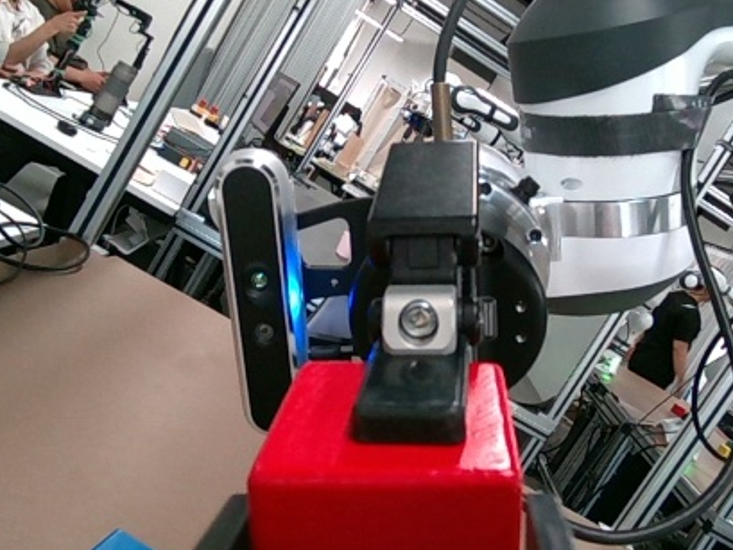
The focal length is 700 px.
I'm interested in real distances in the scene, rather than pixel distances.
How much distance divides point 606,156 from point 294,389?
26.4cm

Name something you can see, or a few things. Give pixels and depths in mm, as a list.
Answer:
- block (386, 525): 130 mm

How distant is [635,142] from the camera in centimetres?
35.6

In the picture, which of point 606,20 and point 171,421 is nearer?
point 606,20

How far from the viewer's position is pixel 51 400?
815 mm

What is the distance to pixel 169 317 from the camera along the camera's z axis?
3.967 feet

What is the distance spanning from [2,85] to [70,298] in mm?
1579

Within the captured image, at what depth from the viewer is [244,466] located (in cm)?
89.7

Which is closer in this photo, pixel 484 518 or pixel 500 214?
pixel 484 518

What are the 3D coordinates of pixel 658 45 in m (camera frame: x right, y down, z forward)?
(0.152, -0.119, 0.345)

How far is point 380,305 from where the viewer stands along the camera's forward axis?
15.4 cm

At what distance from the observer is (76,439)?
0.769 metres

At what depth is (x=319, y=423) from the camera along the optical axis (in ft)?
0.481

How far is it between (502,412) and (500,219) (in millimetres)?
132

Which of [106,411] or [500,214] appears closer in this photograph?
[500,214]

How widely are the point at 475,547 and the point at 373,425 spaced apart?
30 millimetres

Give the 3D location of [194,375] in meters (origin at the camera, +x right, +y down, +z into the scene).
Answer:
(-0.252, 0.148, 1.061)

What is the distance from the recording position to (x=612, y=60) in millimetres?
348
